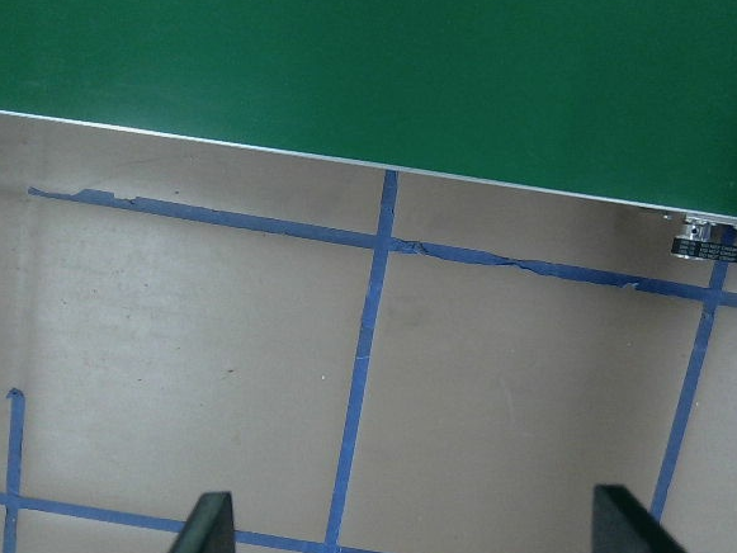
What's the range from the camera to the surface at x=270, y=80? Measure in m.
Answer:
Approximately 0.334 m.
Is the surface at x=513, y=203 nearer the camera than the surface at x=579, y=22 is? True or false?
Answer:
False.
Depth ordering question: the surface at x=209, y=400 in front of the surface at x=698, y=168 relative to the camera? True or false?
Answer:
False.
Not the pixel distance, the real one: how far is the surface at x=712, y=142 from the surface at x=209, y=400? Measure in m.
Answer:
Approximately 0.369 m.
